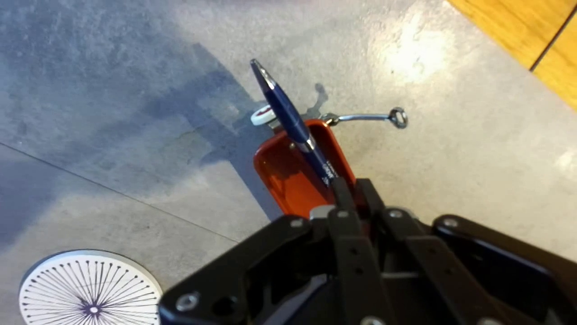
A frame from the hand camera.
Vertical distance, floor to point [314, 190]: 28 millimeters
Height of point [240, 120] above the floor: 0 millimeters
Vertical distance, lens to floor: 218 millimeters
